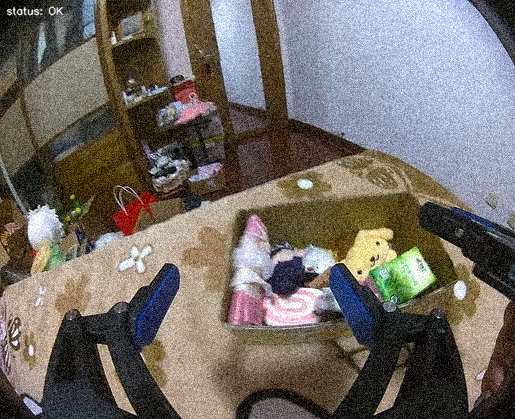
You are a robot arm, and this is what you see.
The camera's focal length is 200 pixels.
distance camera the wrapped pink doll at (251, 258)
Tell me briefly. Somewhere near 19 cm.
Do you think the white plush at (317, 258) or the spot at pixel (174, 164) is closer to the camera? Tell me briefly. The white plush at (317, 258), by the look of it.
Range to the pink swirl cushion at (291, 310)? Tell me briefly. Maybe 19 cm.
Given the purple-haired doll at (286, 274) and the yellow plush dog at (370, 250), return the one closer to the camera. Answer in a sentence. It looks like the purple-haired doll is nearer.
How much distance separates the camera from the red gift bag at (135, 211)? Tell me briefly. Maybe 77 cm.
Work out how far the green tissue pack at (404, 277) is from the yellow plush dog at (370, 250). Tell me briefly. About 7 cm, straight-line.
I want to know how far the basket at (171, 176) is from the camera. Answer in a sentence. It's 113 cm away.
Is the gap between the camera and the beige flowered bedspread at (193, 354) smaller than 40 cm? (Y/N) Y
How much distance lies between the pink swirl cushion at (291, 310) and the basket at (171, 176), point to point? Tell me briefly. Estimated: 113 cm.
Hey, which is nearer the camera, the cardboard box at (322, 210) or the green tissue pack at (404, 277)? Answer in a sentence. The green tissue pack is in front.
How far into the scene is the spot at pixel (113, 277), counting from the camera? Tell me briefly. Looks like 32 cm.
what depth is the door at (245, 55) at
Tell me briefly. Depth: 150 cm.
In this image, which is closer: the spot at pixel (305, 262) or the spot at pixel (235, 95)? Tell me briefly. Looks like the spot at pixel (305, 262).
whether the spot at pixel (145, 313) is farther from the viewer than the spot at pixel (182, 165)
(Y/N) N
